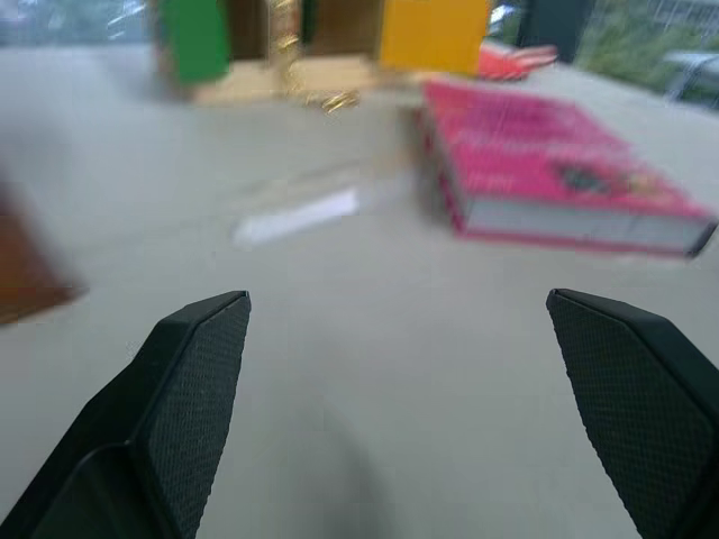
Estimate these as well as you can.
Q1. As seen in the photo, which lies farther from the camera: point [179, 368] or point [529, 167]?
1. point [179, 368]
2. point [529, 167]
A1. 2. point [529, 167]

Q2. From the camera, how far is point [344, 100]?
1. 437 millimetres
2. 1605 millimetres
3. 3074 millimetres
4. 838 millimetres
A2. 1. 437 millimetres

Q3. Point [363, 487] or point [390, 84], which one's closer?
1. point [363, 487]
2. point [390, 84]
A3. 1. point [363, 487]

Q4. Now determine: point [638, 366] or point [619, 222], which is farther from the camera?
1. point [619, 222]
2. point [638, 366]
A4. 1. point [619, 222]

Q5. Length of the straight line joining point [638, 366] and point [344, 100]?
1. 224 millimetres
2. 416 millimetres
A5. 2. 416 millimetres

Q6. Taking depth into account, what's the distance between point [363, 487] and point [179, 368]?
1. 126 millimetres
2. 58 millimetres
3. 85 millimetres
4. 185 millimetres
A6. 3. 85 millimetres

